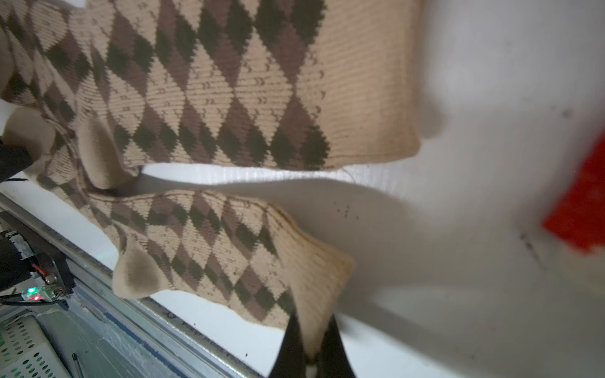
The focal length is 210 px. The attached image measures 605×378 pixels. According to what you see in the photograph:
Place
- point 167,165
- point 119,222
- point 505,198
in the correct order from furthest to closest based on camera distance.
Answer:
point 119,222 > point 167,165 > point 505,198

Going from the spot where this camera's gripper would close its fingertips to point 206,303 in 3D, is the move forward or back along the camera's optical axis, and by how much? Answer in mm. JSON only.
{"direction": "forward", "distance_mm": 53}

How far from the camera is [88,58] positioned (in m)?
0.111

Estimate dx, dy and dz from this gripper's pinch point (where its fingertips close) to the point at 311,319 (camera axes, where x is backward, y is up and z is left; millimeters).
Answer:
(26, 10, -2)

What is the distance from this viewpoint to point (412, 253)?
0.078m

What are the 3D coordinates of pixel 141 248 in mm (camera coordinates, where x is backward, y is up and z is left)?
(-146, -40, 112)

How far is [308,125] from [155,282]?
161mm

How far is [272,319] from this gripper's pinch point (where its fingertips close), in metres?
0.032

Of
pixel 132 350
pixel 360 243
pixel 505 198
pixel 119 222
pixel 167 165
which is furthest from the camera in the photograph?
pixel 132 350

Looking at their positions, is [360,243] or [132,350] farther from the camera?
[132,350]

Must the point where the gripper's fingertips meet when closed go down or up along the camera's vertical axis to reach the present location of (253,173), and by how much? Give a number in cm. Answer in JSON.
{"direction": "up", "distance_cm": 5.6}

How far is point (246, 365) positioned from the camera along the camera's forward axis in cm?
15.5

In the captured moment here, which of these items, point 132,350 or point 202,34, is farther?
point 132,350

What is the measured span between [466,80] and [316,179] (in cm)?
5.1

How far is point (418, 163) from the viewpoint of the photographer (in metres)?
0.067

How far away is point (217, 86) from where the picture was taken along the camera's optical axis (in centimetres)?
8.0

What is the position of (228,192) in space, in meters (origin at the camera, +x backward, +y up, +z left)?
(-0.102, -0.002, 0.036)

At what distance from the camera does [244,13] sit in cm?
6.8

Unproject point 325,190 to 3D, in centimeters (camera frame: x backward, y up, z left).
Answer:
(-8.3, -0.1, -0.9)

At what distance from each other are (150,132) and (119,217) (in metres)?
0.071

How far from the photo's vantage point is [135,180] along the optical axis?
13.1 centimetres

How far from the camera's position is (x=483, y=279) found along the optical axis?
7.1 centimetres

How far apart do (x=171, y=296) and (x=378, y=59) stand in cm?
20.6

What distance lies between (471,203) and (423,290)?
3.6 centimetres

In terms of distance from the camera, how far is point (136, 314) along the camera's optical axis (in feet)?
0.702

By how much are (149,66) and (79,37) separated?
5.6cm
